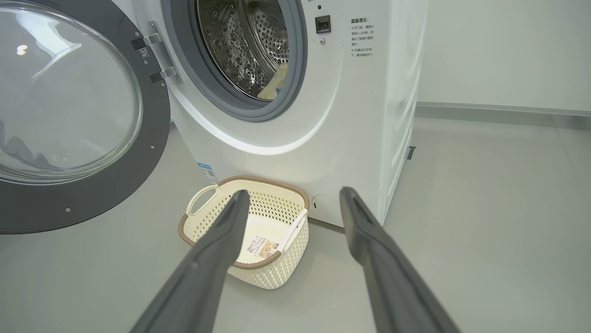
Locate the washing machine with one point. Format: JSON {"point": [360, 116]}
